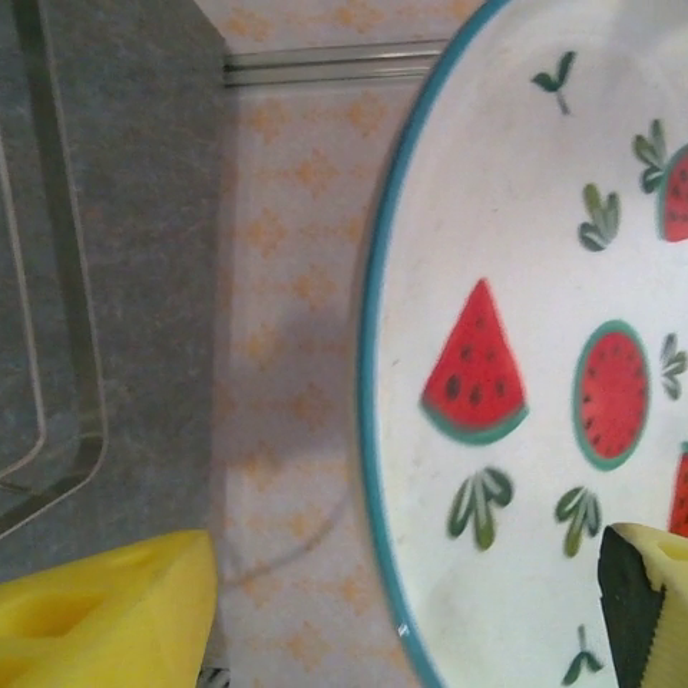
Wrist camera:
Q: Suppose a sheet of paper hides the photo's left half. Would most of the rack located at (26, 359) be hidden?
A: yes
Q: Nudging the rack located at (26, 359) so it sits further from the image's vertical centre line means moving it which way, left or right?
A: left
